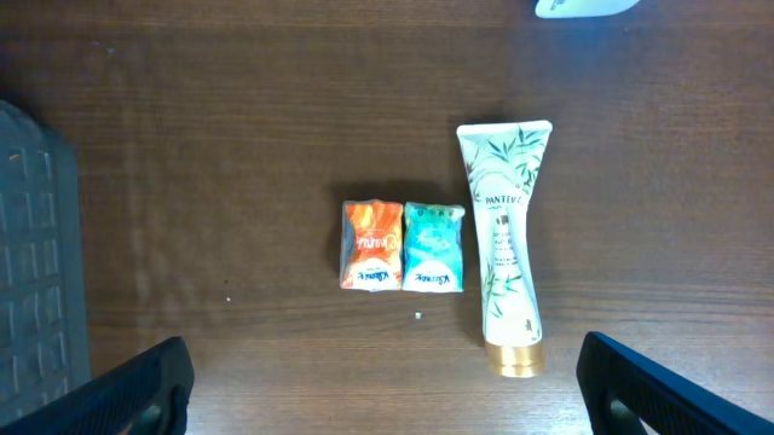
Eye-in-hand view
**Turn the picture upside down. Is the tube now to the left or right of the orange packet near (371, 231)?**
left

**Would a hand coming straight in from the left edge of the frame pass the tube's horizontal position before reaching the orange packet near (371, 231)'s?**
no

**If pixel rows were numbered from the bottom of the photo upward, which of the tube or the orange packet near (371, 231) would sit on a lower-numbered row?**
the orange packet

